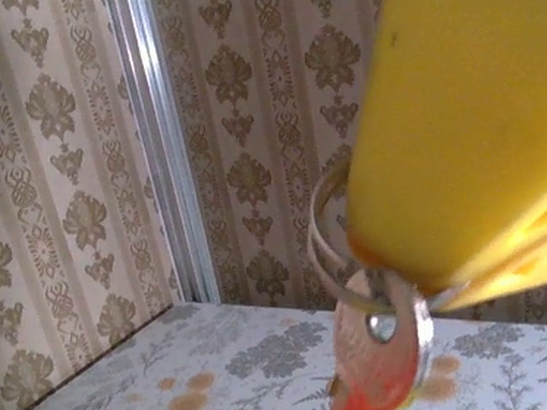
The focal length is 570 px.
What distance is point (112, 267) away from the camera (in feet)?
2.41

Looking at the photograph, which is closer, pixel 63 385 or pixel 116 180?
pixel 63 385

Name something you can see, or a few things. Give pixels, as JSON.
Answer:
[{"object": "thin wire key ring", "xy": [323, 243]}]

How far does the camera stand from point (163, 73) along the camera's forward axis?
2.554 feet

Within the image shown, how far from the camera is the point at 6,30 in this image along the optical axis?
0.62 metres

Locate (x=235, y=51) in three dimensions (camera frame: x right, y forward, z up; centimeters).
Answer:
(-4.6, 72.3, 18.6)

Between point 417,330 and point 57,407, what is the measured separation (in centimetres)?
61.6

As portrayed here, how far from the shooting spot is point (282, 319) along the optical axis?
2.291 feet

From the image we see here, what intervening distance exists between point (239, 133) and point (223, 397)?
34.7 cm

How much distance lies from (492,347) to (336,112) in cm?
31.6

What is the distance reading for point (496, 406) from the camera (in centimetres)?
46.1

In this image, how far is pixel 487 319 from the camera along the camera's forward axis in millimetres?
664

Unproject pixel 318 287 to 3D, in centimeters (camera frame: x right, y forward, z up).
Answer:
(6.2, 76.9, -11.3)

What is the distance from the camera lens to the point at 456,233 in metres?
0.06

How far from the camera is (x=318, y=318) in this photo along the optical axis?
685mm

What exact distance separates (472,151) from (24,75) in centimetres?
66.6

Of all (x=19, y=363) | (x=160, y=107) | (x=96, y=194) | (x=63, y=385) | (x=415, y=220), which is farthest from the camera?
(x=160, y=107)

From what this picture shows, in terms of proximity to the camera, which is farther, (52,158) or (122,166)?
(122,166)
